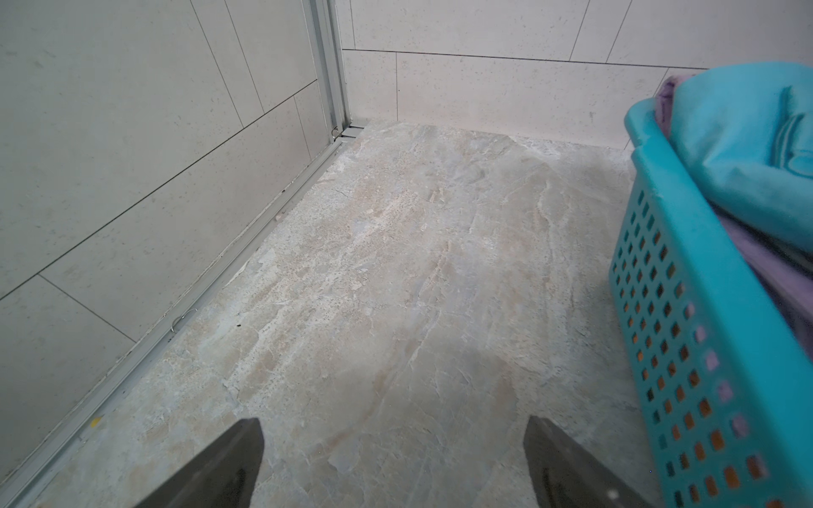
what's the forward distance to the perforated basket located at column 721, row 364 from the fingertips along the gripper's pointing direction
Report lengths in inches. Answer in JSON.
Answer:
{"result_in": 0.3}
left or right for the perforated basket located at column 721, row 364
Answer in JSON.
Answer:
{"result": "right"}
